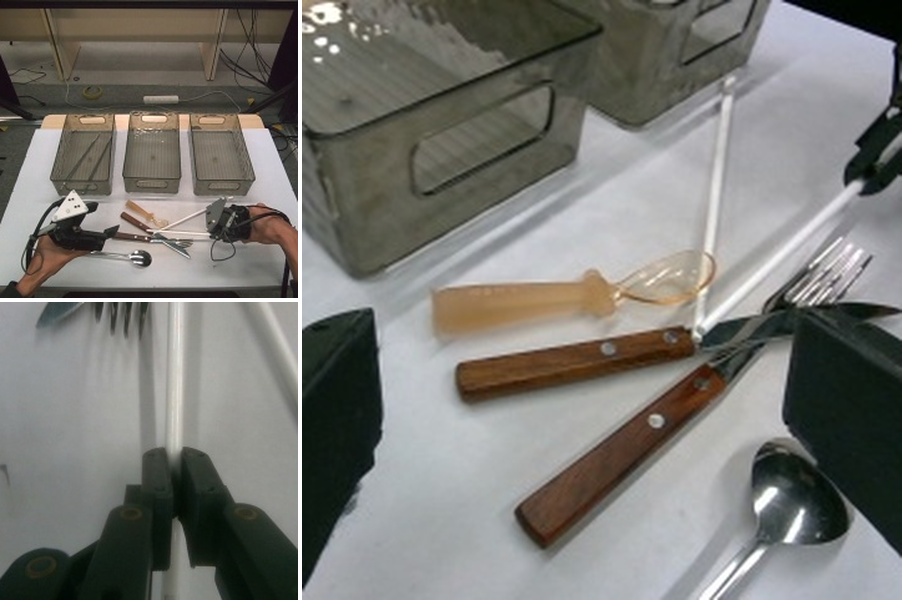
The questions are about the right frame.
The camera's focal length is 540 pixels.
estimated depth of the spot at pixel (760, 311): 0.263 meters
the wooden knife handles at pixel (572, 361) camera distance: 0.215 meters
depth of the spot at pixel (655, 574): 0.180 meters
